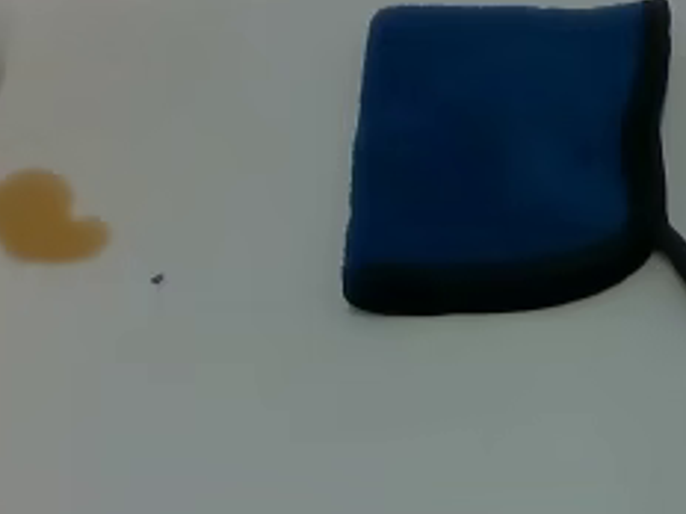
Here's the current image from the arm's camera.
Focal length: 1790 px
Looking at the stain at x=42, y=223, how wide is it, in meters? 0.031 m wide.
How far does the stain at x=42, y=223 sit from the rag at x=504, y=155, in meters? Roughly 0.160 m in a straight line.
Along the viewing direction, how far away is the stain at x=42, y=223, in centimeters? It's 61.7 cm away.
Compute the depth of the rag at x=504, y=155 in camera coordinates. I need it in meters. Close to 0.602 m.
